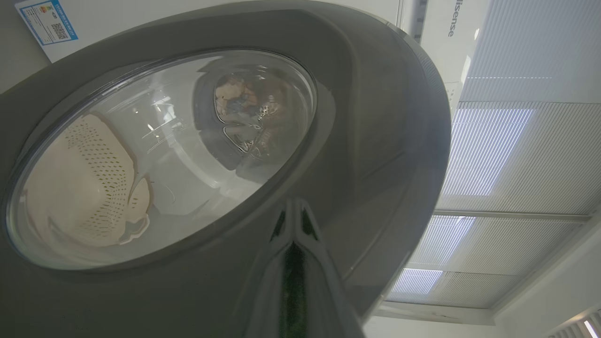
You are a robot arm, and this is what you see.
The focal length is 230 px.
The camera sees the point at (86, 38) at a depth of 415 mm.
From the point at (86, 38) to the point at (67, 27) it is 38 mm.
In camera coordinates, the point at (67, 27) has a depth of 405 mm.
